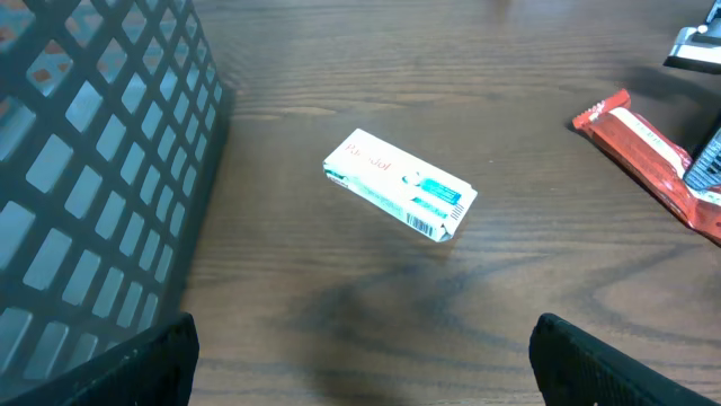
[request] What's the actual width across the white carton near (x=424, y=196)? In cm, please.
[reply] 5.4 cm.
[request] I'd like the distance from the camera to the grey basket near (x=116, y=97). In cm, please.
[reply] 20.3 cm.
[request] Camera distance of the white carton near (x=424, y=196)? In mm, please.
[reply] 300 mm.
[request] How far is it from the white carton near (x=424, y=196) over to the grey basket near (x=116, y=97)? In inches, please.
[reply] 8.6 in.
